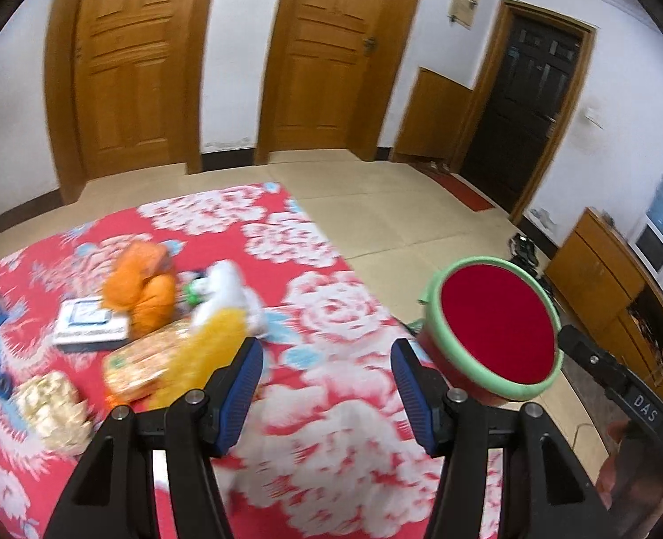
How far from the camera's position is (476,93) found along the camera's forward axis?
1.865 meters

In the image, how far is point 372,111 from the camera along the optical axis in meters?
1.816

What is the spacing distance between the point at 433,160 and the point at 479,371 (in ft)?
8.287

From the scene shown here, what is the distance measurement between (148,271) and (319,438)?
190 mm

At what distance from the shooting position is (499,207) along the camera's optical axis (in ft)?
6.986

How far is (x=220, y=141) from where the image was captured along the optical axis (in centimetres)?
143.3

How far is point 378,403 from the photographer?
19.9 centimetres

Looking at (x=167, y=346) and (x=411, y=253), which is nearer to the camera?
(x=167, y=346)

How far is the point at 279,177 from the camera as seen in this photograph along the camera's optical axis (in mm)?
1592

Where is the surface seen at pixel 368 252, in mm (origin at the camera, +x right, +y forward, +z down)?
(170, 1235, -76)

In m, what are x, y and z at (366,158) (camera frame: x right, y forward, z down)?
(0.283, 2.054, -0.888)

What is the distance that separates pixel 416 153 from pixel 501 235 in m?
1.057

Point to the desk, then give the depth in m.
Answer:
(333, 334), 0.240 m

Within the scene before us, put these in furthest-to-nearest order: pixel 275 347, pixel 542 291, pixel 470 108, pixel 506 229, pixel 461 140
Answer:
1. pixel 461 140
2. pixel 470 108
3. pixel 506 229
4. pixel 542 291
5. pixel 275 347

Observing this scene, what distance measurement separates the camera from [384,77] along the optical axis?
5.273 ft

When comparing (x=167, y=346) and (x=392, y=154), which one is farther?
(x=392, y=154)

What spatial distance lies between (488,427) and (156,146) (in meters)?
1.959

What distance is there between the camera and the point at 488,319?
1.522ft

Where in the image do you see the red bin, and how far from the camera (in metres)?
(495, 330), 0.461 metres
